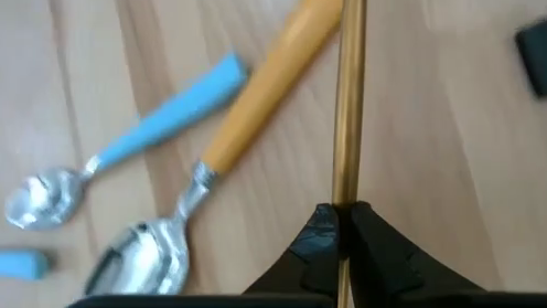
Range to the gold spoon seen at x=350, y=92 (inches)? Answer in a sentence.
Measured from the camera, the gold spoon seen at x=350, y=92 is 4.1 inches away.
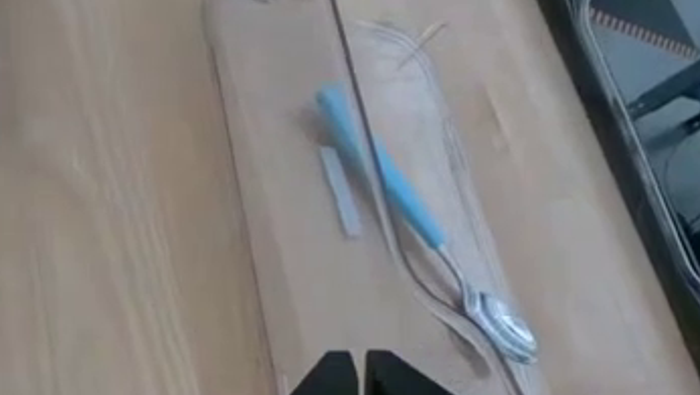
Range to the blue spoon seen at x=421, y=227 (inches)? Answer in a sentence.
Measured from the camera, the blue spoon seen at x=421, y=227 is 12.3 inches away.
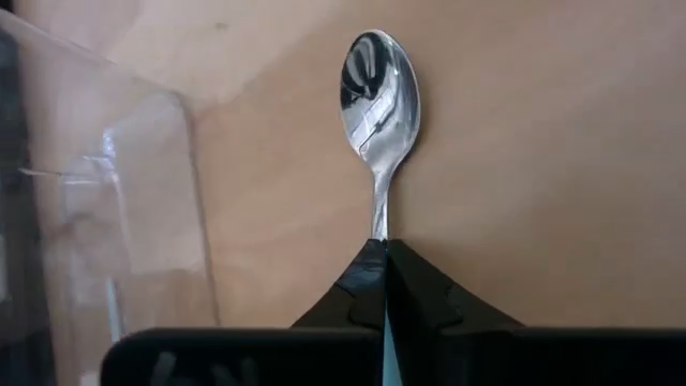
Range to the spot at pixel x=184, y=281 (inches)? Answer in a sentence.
Measured from the camera, the spot at pixel x=184, y=281 is 6.0 inches away.
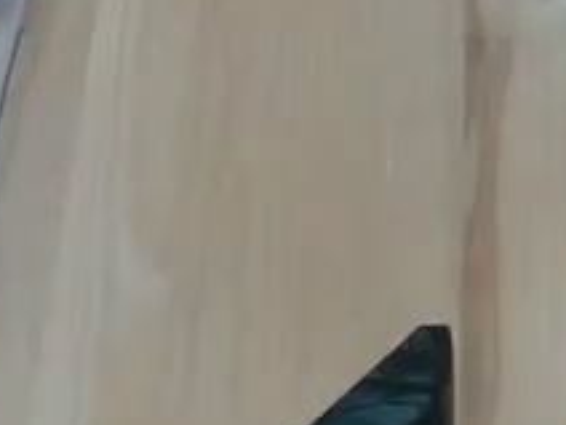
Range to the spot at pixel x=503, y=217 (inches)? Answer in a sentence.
Measured from the camera, the spot at pixel x=503, y=217 is 8.5 inches away.
